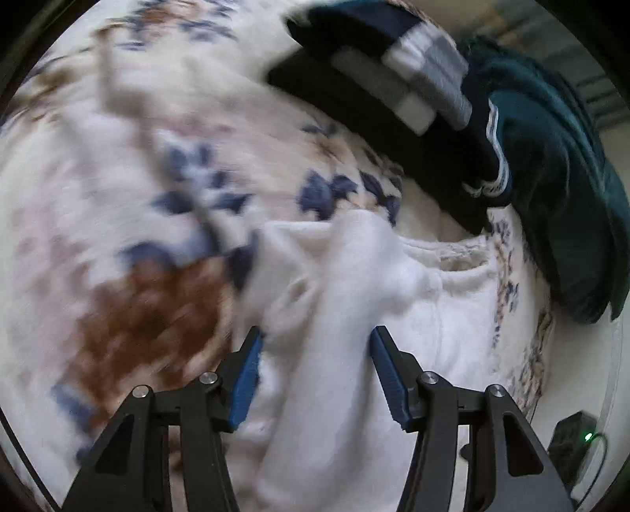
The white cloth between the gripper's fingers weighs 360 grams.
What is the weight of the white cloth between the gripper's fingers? 360 grams
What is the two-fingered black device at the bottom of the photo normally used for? gripping and picking up objects
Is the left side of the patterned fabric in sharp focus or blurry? blurry
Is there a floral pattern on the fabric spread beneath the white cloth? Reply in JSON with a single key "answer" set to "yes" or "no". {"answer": "yes"}
Estimate, in the real 3D scene, the distance from the surface at x=141, y=241 to the white sweater near x=346, y=314. Roughly is fine. Tell me briefly. It comes to 4 inches.
